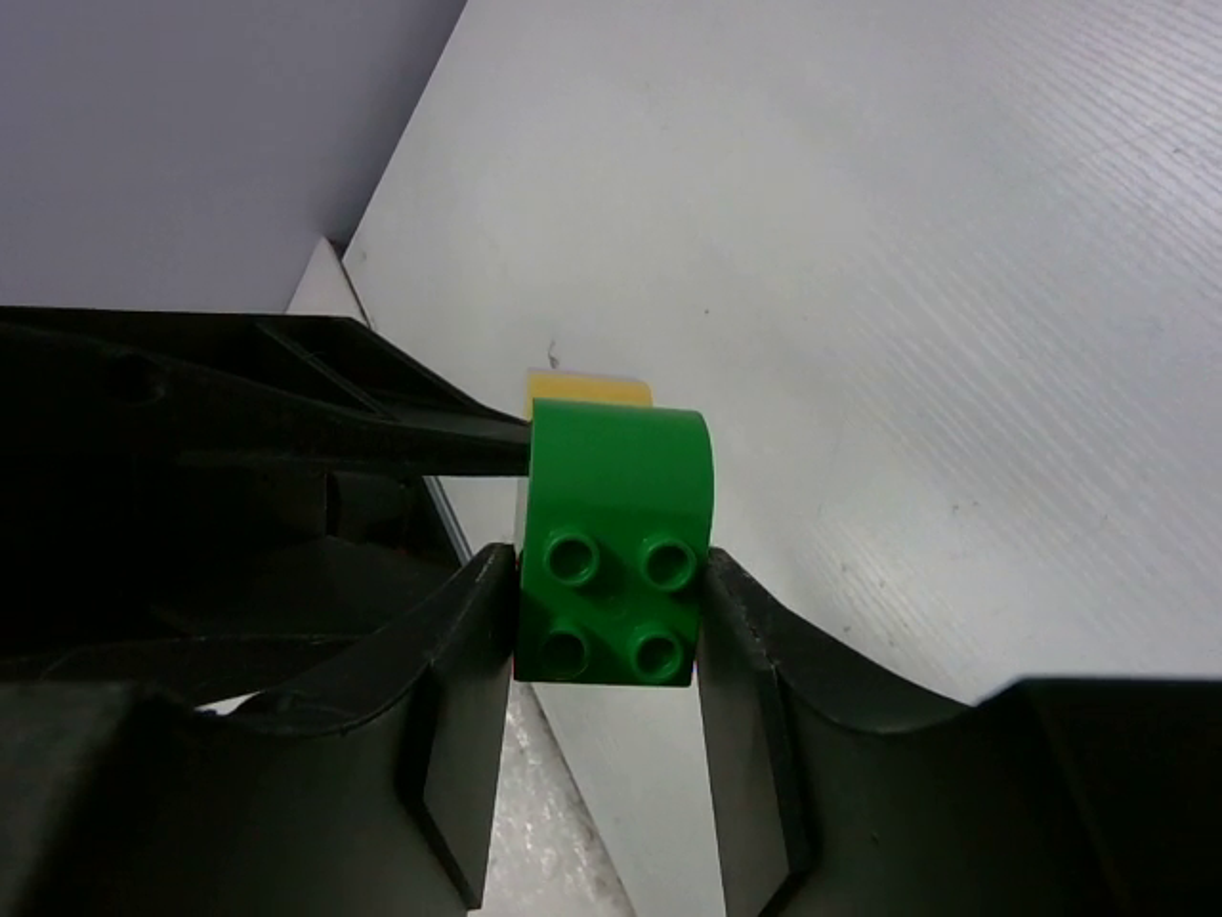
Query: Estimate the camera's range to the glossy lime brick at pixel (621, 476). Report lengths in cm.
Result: 13.2 cm
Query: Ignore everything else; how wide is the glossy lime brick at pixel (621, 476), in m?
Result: 0.032 m
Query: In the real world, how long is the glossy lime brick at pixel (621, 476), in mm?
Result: 50 mm
